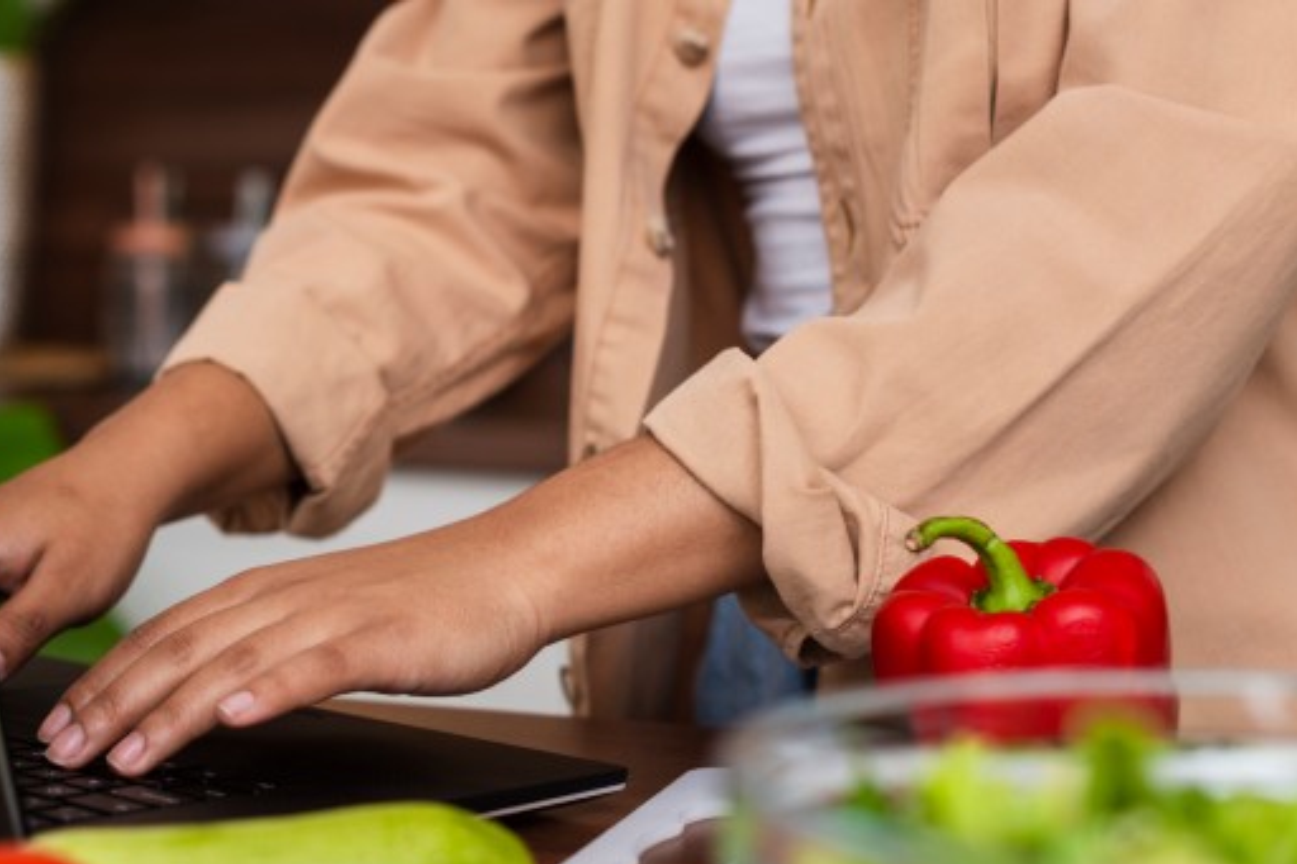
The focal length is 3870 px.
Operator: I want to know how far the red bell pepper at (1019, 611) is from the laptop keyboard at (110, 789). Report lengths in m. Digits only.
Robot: 0.32
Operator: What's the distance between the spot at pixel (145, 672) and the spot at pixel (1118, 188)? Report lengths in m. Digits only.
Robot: 0.37
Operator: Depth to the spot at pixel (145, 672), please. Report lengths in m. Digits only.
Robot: 1.25
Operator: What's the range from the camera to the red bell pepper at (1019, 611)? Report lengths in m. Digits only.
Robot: 1.30
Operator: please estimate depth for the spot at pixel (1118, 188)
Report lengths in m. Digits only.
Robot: 1.32
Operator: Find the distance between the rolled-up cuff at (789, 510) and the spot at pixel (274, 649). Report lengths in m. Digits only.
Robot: 0.19
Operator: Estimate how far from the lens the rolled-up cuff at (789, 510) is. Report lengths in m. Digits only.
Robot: 1.31
